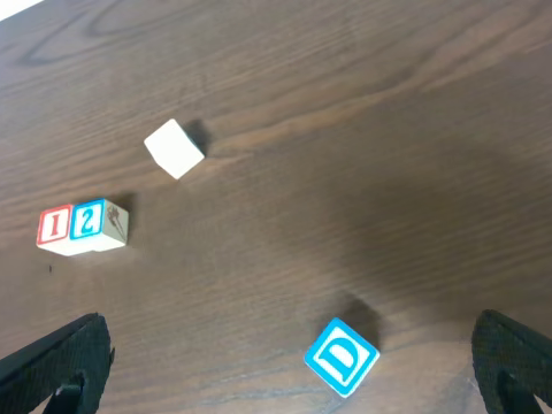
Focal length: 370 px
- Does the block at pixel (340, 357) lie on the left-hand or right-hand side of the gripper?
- Right
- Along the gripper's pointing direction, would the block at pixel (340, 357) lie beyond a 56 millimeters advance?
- Yes
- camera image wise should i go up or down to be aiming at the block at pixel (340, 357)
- Down
